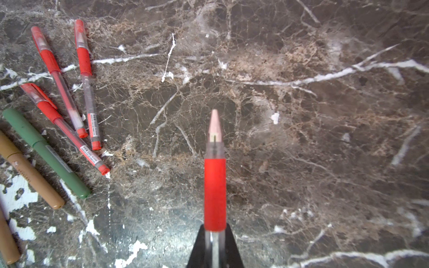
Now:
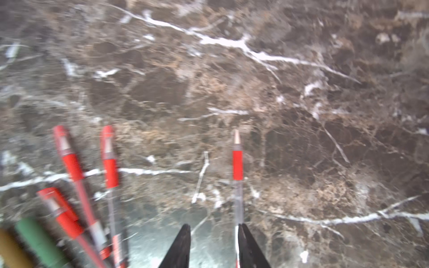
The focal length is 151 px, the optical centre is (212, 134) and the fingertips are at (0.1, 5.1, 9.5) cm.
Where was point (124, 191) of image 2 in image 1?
[98, 80]
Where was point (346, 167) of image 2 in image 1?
[316, 27]
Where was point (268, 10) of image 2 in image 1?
out of view
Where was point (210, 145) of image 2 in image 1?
[176, 27]
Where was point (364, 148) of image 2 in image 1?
[335, 6]
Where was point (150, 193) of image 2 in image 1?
[122, 78]
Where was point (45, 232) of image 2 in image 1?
[29, 122]
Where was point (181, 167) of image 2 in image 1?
[149, 51]
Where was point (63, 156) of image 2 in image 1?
[41, 52]
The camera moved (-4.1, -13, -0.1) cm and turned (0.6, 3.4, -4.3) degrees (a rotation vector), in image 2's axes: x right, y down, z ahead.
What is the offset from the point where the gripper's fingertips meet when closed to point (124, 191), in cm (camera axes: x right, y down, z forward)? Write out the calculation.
Match in image 1: (98, 80)
Lens distortion: small
Corrected for the turn = (98, 80) rotated by (-0.6, -3.4, 4.3) degrees = (88, 70)
Shift in y = 70 - 191 = -121 px
Pixels from centre = 70 - 134 = -64 px
Depth = (focal length × move down - pixels from centre × move ahead) / shift = (151 × (-13) - (-64) × (-0.1)) / (-121) = (-1963 - 6.4) / (-121) = -1969.4 / (-121) = 16.3 cm
Right of the camera ≈ -9.5 cm
Down from the camera ≈ 5.8 cm
From the fingertips = (right, down, depth) - fingertips = (-9.5, 5.8, 16.3) - (0.1, 5.1, 9.5) = (-9.6, 0.7, 6.8) cm
If I closed now, would that point be between the fingertips? no
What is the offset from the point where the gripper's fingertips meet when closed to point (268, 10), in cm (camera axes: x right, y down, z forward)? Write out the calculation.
Match in image 1: out of view, so can't triangulate
Depth ≈ 19.2 cm
Right of the camera ≈ 7.2 cm
Down from the camera ≈ -14.8 cm
From the fingertips = (right, down, depth) - fingertips = (7.2, -14.8, 19.2) - (0.1, 5.1, 9.5) = (7.1, -19.9, 9.7) cm
If I closed now, would that point be between the fingertips? no
